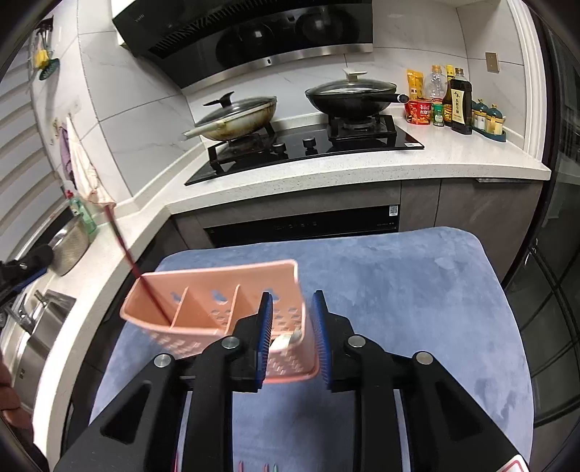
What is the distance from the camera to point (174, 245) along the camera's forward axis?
663 mm

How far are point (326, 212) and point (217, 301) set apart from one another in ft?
1.43

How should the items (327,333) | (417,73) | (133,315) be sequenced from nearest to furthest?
(327,333), (133,315), (417,73)

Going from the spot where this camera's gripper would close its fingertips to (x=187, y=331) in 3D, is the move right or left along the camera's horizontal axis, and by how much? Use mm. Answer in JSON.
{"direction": "left", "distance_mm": 83}

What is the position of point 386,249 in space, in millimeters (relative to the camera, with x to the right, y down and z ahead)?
(159, 9, 356)

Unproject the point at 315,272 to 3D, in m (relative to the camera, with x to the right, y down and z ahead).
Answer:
(0.038, 0.045, 0.358)

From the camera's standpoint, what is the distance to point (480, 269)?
10.62 inches

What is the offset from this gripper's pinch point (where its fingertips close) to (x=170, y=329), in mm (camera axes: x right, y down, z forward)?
(-101, 34, 28)

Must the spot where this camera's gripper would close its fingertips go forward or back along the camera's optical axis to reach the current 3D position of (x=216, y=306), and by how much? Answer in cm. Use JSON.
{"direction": "forward", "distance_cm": 10.7}

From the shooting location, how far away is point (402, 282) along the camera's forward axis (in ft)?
0.99

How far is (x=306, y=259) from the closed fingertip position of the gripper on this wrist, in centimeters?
25.5

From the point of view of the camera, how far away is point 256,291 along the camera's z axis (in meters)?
0.21

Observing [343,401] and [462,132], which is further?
[462,132]

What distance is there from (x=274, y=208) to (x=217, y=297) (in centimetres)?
40.9

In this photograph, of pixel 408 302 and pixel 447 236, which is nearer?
pixel 408 302

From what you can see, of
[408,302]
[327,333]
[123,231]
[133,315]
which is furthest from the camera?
[123,231]

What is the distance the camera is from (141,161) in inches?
25.55

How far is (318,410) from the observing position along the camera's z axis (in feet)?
0.67

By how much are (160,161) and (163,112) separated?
0.24 meters

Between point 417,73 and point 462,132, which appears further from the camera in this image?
point 417,73

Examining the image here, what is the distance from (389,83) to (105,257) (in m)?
1.05

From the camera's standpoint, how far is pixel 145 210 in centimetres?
63.2

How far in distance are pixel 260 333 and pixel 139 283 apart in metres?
0.21

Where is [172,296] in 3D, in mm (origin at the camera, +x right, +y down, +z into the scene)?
(-141, 61, 234)

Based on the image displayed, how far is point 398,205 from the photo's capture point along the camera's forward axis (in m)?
0.56

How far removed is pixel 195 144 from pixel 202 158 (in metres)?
0.15

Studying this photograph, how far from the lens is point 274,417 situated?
20.5cm
